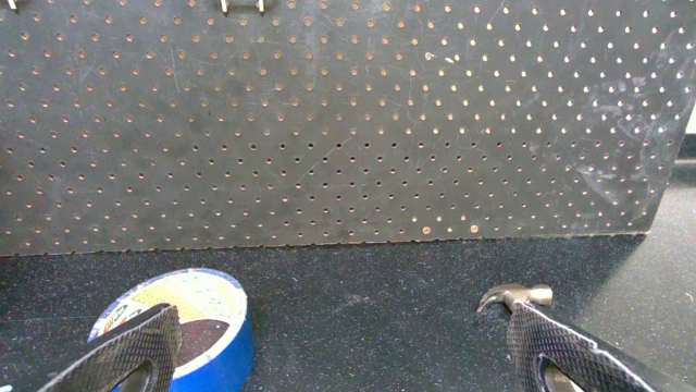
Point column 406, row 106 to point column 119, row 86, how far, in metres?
0.25 metres.
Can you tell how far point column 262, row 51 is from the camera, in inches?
12 inches.
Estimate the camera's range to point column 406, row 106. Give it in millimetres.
331 millimetres.
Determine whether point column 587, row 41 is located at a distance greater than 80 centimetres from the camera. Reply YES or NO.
NO.
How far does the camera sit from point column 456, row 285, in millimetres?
335 millimetres.
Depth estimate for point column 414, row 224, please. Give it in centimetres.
38 centimetres.
